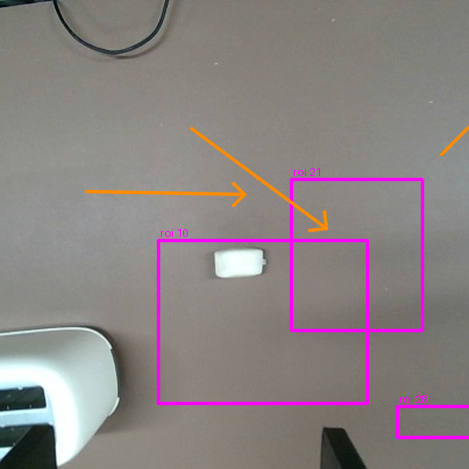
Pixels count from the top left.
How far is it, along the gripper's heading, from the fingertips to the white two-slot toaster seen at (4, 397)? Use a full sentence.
The fingertips would come level with the white two-slot toaster seen at (4, 397) after a forward move of 338 millimetres.
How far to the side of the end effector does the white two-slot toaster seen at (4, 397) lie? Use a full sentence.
Taken left-right from the claw, the white two-slot toaster seen at (4, 397) is located 232 millimetres left.
